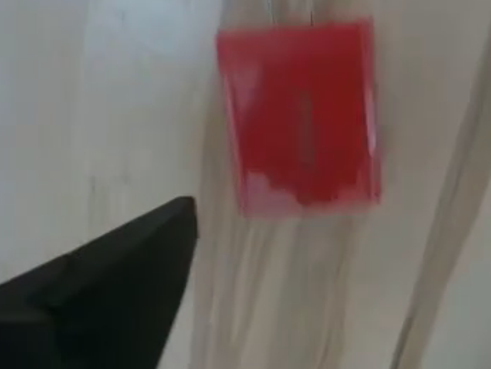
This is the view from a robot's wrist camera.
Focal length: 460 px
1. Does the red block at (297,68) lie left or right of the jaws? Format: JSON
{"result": "left"}
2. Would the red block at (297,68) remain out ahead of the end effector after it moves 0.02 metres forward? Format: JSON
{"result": true}
